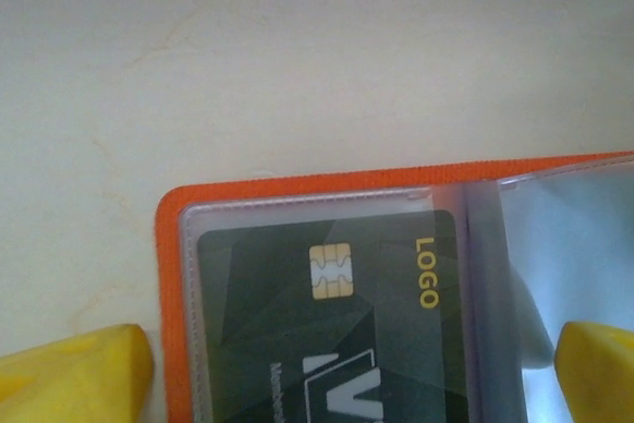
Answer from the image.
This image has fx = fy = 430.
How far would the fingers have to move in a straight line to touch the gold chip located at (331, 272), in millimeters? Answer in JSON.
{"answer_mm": 18}
